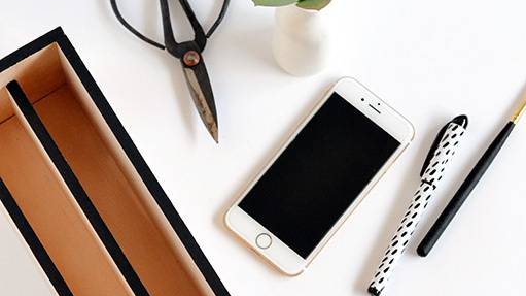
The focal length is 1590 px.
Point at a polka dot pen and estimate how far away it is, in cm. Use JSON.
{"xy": [419, 199], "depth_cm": 111.0}
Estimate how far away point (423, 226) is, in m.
1.120
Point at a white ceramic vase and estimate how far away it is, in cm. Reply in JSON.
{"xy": [300, 40], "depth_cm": 108.8}
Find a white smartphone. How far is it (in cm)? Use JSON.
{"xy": [318, 176], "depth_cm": 112.1}
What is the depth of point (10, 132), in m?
1.133
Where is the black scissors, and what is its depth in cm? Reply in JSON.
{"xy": [171, 43], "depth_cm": 112.5}
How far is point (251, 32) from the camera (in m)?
1.144
